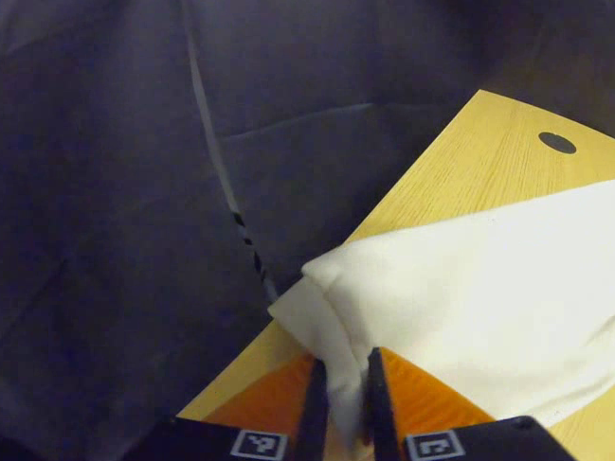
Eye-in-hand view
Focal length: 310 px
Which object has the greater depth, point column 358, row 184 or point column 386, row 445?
Point column 358, row 184.
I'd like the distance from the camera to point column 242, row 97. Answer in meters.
0.413 metres.
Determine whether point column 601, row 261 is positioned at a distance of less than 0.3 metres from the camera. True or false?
True.
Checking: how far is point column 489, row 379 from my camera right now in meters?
0.128 metres.
